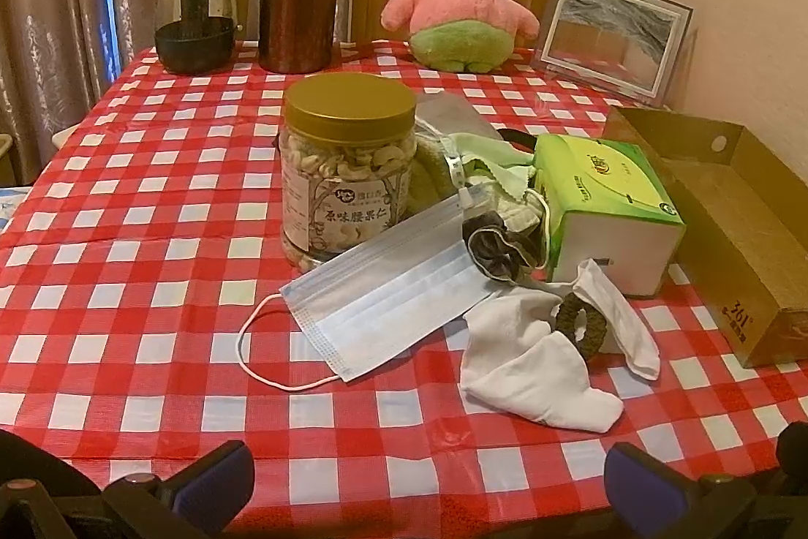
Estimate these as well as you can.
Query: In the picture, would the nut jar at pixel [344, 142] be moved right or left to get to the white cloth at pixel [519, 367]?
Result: right
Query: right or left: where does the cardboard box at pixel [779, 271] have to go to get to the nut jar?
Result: left
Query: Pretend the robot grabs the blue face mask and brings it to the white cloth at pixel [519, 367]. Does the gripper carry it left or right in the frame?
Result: right
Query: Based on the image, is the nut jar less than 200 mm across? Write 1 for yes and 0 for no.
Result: 1
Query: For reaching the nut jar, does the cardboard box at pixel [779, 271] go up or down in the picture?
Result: up
